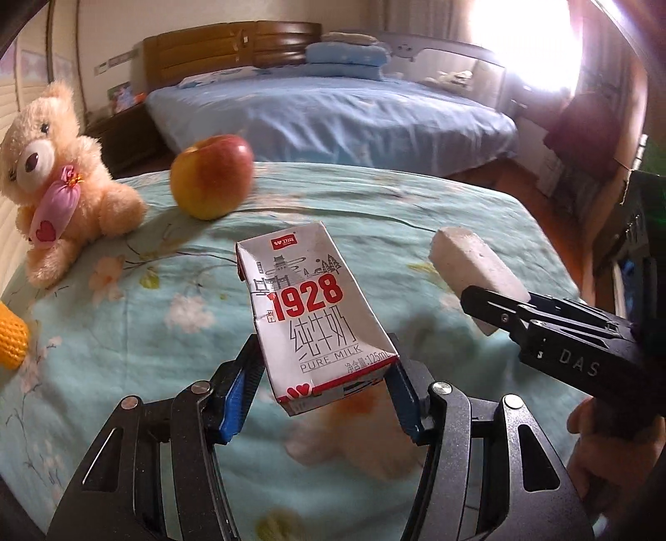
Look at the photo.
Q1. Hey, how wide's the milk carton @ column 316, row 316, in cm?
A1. Roughly 4.6 cm

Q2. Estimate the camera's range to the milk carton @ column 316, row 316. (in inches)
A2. Roughly 3.9 in

